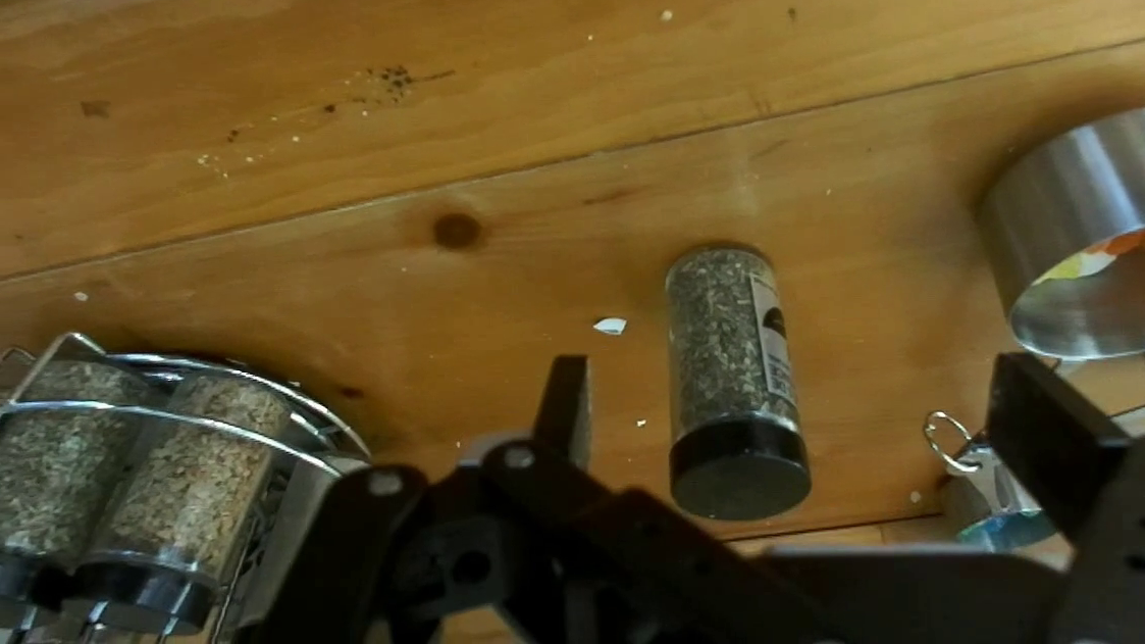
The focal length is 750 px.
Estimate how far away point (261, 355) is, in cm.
32.1
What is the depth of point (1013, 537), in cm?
41.5
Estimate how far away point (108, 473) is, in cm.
27.7
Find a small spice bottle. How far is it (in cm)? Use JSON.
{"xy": [737, 461], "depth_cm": 22.3}
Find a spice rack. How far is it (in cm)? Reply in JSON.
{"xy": [175, 456], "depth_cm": 27.3}
